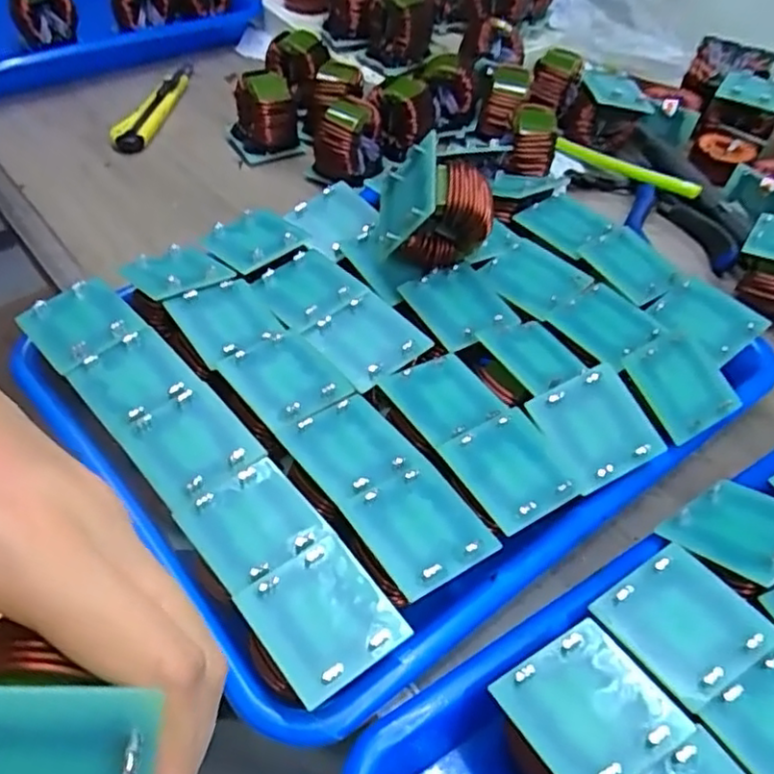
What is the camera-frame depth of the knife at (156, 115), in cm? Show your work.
Edges: (110, 145), (193, 69)
Physical size parallel to the image plane ≈ 9.0 cm
Size in the image = √((193 − 110)² + (145 − 69)²) = 113 px
Focal length ≈ 660 px
Depth = focal length × physical size / size in the image = 660 × 9.0 / 113 = 52.6 cm
